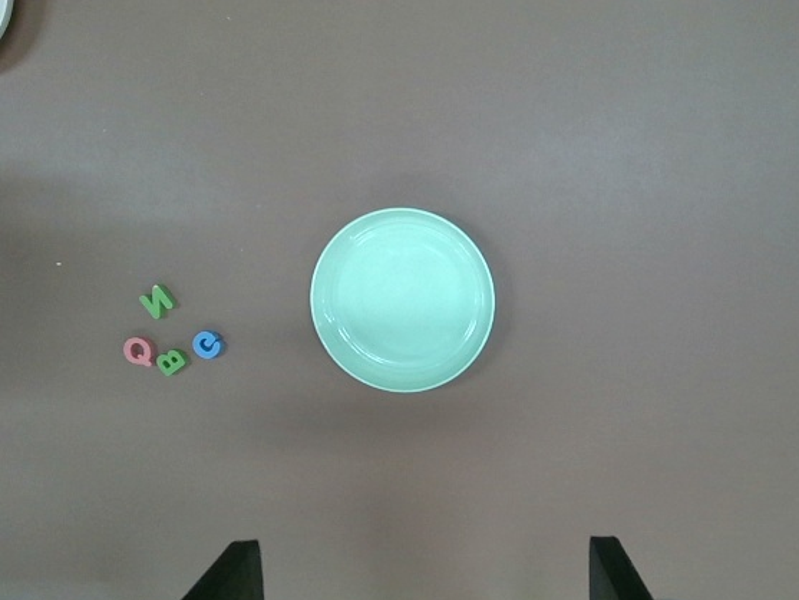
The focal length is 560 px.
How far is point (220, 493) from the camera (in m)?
0.683
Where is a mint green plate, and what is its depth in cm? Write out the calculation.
Position in the image: (403, 286)
Edges: (311, 300), (494, 300)
Size in pixels = 494 - 311 = 183 px
Actual size ≈ 19.6 cm
Distance = focal length * actual size / size in pixels = 560 * 19.6 / 183 = 60.0 cm
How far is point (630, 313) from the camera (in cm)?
60.5
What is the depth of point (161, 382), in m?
0.659
